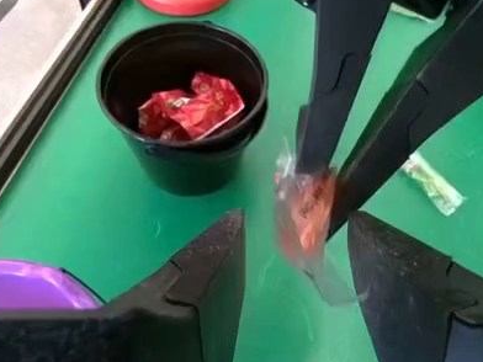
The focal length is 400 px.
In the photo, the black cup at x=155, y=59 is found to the left of the gripper.
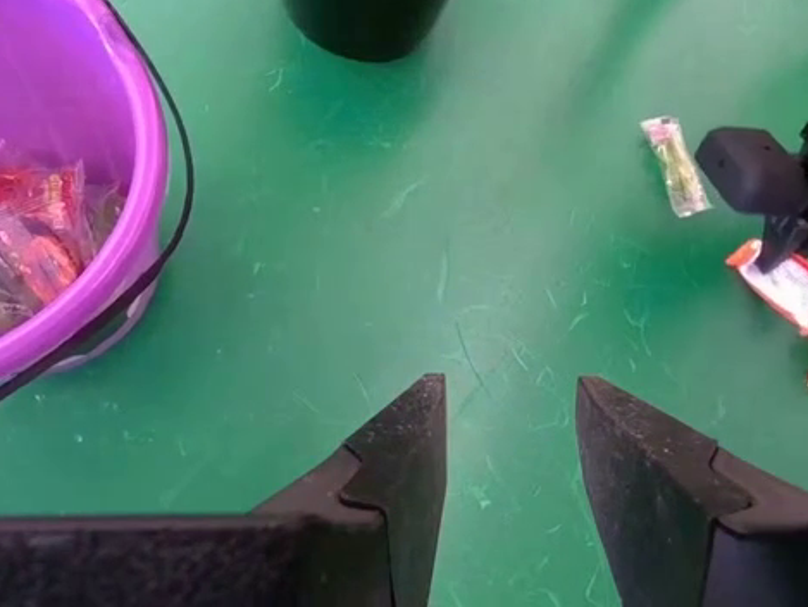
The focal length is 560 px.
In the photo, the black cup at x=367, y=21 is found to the left of the gripper.
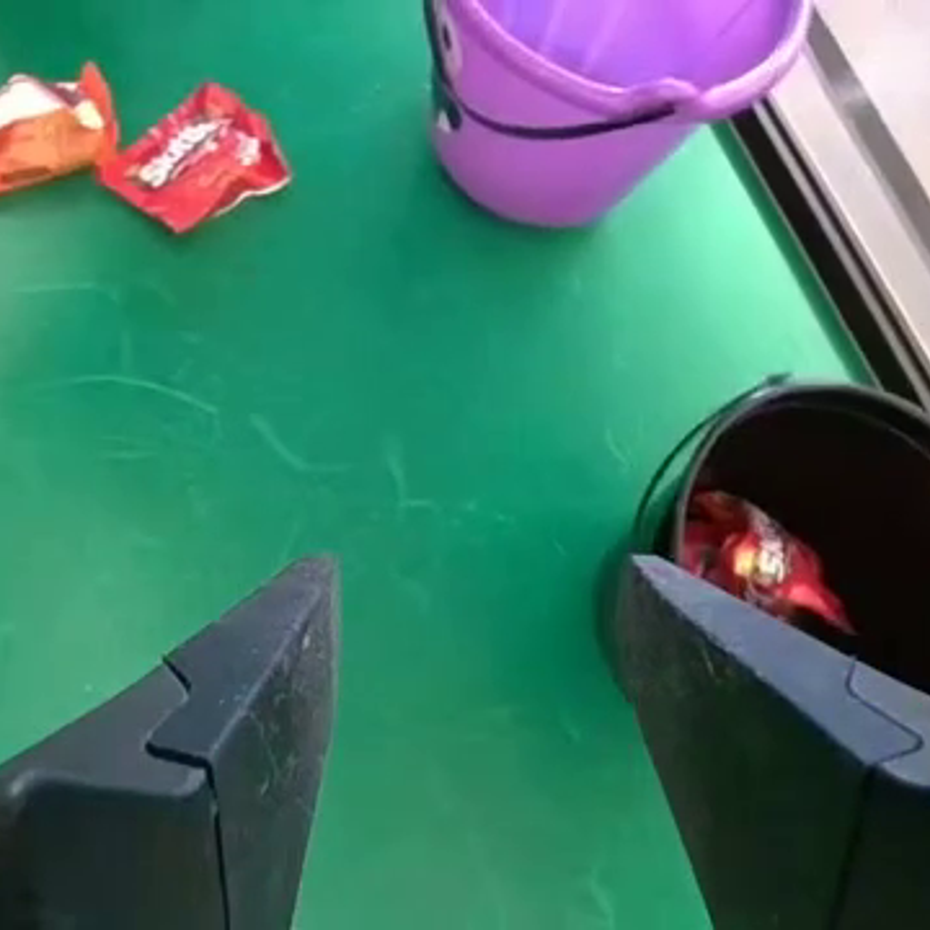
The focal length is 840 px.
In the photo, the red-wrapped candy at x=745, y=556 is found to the right of the gripper.
